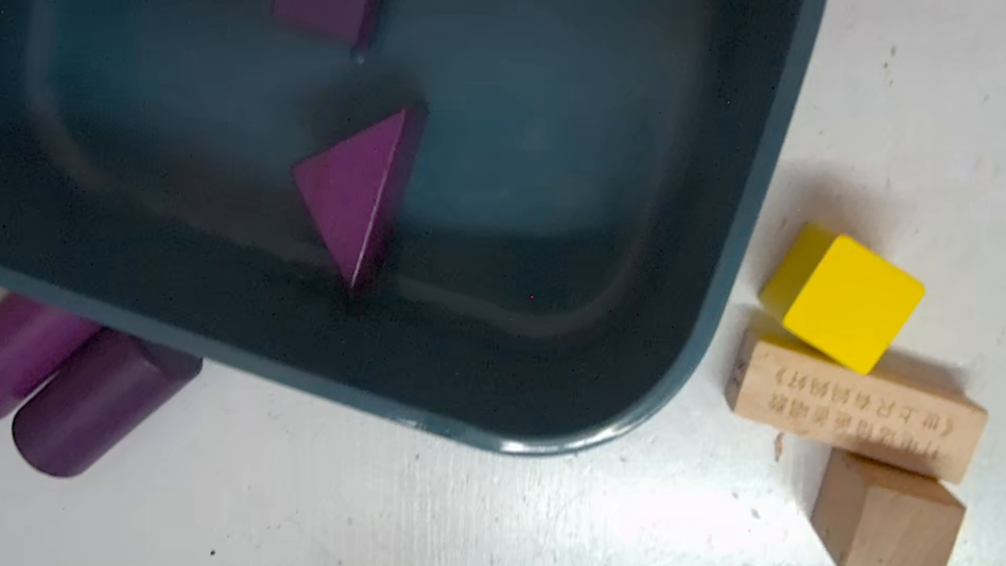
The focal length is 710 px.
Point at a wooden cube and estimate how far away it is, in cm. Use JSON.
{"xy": [885, 515], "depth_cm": 21.3}
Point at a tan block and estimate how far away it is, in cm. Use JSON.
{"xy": [914, 427], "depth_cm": 22.3}
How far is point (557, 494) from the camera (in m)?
0.25
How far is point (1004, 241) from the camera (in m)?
0.23
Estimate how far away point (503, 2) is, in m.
0.23
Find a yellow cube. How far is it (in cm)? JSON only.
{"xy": [843, 298], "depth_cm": 20.4}
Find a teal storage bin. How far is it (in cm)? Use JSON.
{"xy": [79, 104], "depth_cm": 24.4}
